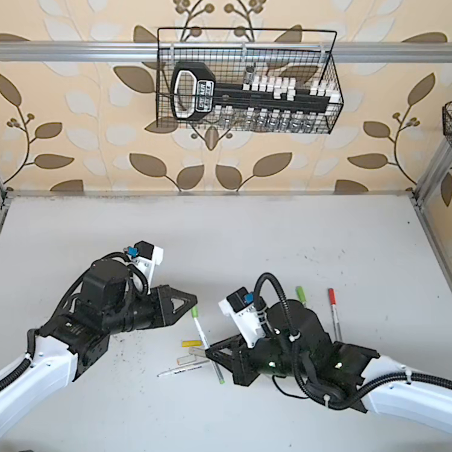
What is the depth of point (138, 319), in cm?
70.6
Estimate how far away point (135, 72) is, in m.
0.997
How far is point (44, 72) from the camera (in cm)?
100.6
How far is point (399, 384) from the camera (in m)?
0.544
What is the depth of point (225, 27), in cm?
92.3
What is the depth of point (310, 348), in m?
0.623
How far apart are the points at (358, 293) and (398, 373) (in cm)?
49.2
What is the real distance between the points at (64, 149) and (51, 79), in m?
0.201
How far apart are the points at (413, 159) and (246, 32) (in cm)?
57.9
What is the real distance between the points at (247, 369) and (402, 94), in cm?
75.5
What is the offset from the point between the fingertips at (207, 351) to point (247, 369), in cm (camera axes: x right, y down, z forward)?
6.0, 0.8, -8.5
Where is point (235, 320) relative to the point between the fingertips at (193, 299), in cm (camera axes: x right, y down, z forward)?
6.7, 2.4, -7.9
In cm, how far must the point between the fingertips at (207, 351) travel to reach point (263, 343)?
12.4
